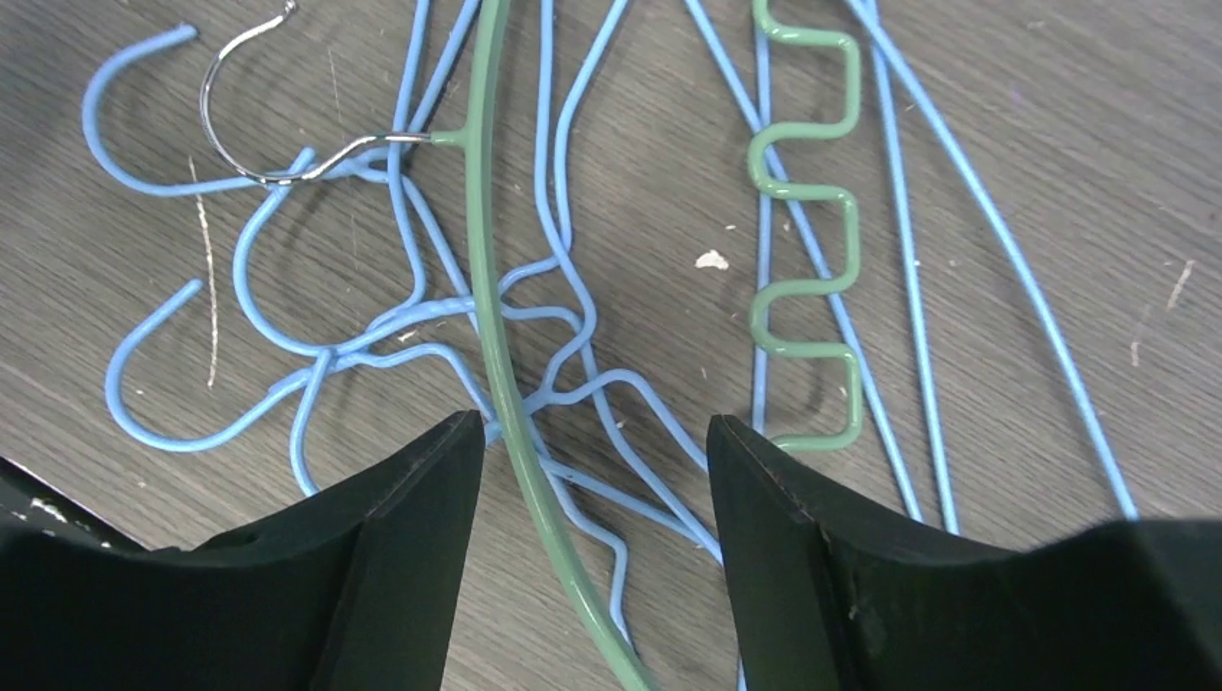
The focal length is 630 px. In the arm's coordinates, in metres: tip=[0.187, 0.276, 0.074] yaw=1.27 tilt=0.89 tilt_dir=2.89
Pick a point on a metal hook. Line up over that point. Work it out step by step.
Metal hook: at (405, 137)
Going straight down, the gripper lands at: (602, 411)
Offset right in the picture ≈ -0.063 m
Offset up in the picture ≈ 0.089 m
Picture right, in the arm's axes = (cos(yaw), sin(yaw)) = (cos(1.27), sin(1.27)) = (0.296, 0.955)
Picture up, in the arm's axes = (-sin(yaw), cos(yaw)) = (-0.955, 0.296)
Move = offset right * picture right + offset up * picture up = -0.063 * (0.296, 0.955) + 0.089 * (-0.955, 0.296) = (-0.104, -0.034) m
New position = tip + move = (0.187, 0.276) + (-0.104, -0.034) = (0.083, 0.242) m
Distance to move = sqrt((-0.104)^2 + (-0.034)^2) = 0.109 m
Lined up to begin with (within 0.02 m)? 0.109 >= 0.02, so no
